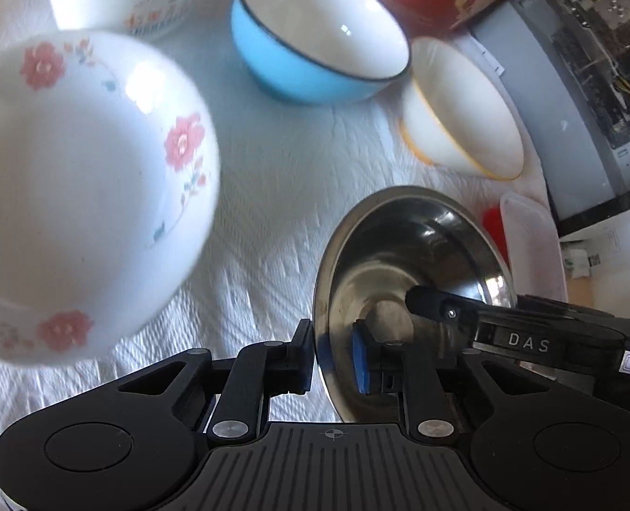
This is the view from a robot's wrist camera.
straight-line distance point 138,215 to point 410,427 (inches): 6.7
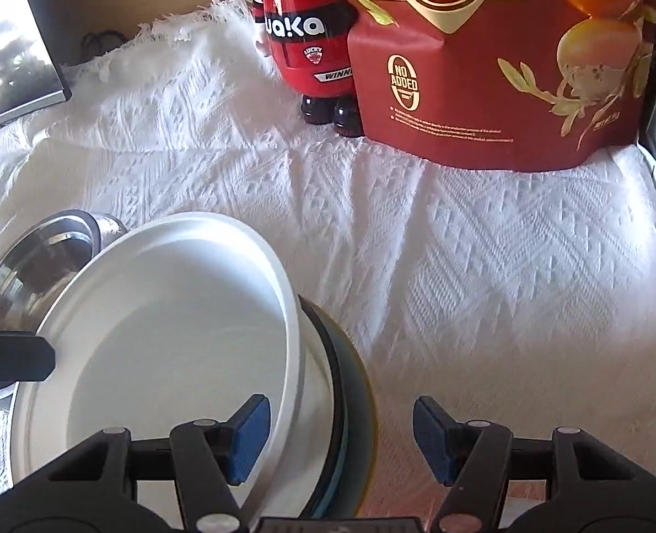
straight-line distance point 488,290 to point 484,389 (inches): 2.6
